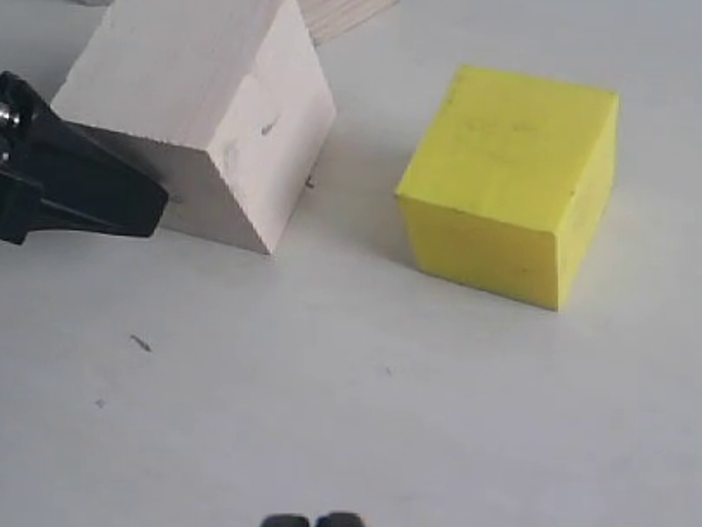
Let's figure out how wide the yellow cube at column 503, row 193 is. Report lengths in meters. 0.076 m
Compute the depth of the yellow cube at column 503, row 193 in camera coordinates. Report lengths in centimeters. 29.6 cm
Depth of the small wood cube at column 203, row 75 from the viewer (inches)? 13.0 in
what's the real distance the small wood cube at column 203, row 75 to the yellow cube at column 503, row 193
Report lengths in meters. 0.124 m
